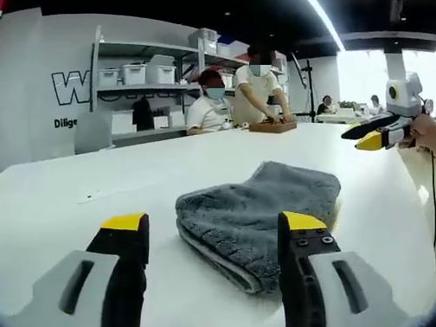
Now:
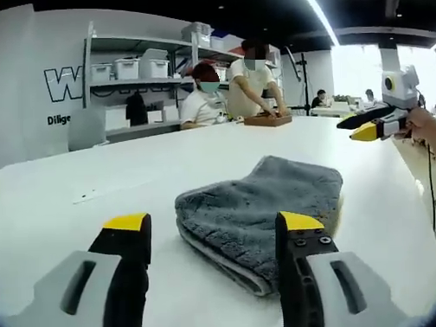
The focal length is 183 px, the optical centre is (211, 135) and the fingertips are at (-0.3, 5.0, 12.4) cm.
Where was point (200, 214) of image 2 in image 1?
[199, 215]
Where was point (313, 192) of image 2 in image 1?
[309, 196]
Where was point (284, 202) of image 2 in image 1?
[279, 205]
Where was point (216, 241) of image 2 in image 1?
[211, 240]
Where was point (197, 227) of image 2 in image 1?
[195, 226]
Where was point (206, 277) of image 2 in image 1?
[203, 276]
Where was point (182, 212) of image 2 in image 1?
[181, 212]
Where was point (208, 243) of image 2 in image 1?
[204, 242]
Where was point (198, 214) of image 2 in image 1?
[197, 214]
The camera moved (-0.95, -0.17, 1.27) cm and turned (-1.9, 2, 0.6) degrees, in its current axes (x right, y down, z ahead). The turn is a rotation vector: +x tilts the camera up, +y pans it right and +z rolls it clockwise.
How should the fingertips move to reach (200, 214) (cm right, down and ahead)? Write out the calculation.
In image 1: (199, 215)
Lens distortion: small
With the camera's turn undone = (199, 215) rotated by (1.9, -2, -0.6) degrees = (194, 208)
Shift in x = 194 − 200 = -6 px, too small to triangulate
Depth ≈ 20.0 cm
Right of the camera ≈ -1.3 cm
Down from the camera ≈ 9.3 cm
Offset = (right, down, depth) − fingertips = (-1.3, 9.3, 20.0) − (-0.3, 5.0, 12.4) = (-1.0, 4.3, 7.6) cm
Is that point where the fingertips would close? no
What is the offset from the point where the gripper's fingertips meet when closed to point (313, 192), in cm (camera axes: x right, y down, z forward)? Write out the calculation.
In image 1: (309, 196)
Lens distortion: too large to triangulate
Depth ≈ 21.4 cm
Right of the camera ≈ 14.1 cm
Down from the camera ≈ 7.9 cm
Offset = (right, down, depth) − fingertips = (14.1, 7.9, 21.4) − (-0.3, 5.0, 12.4) = (14.4, 2.9, 9.0) cm
Is that point where the fingertips would close? no
